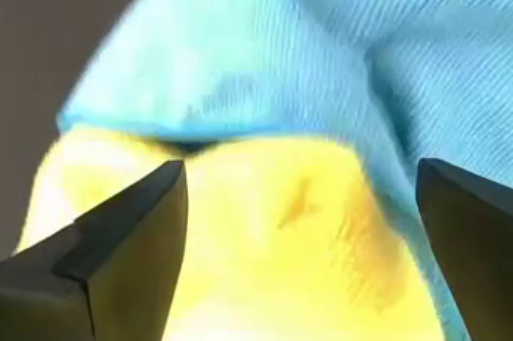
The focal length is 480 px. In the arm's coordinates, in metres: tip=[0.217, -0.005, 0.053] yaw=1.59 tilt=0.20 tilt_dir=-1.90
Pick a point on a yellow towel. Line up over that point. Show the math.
Yellow towel: at (300, 293)
Going straight down, the gripper lands at: (305, 170)
Error right in the picture ~ 0.000 m
Error up in the picture ~ -0.028 m
Picture right, in the arm's axes = (cos(yaw), sin(yaw)) = (cos(1.59), sin(1.59)) = (-0.019, 1.000)
Picture up, in the arm's axes = (-sin(yaw), cos(yaw)) = (-1.000, -0.019)
Move = error right * picture right + error up * picture up = 0.000 * (-0.019, 1.000) + (-0.028) * (-1.000, -0.019) = (0.028, 0.001) m
New position = tip + move = (0.217, -0.005) + (0.028, 0.001) = (0.245, -0.004) m
Length of the move = sqrt(0.028**2 + 0.001**2) = 0.028 m
Already lined up (within 0.02 m)? 0.028 >= 0.02, so no
